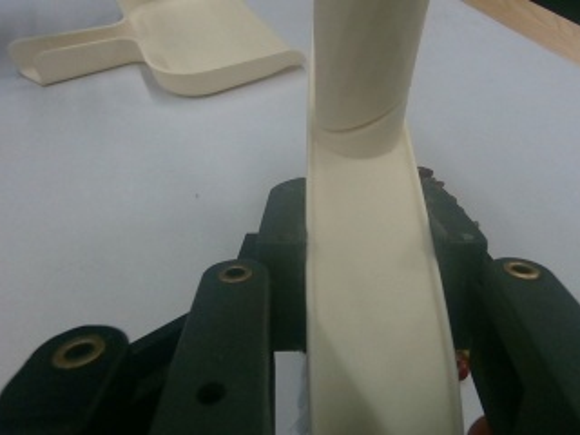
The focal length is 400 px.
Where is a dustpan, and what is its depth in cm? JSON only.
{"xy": [207, 48], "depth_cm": 30.6}
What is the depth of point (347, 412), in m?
0.063
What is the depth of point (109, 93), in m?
0.273
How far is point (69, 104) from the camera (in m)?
0.265
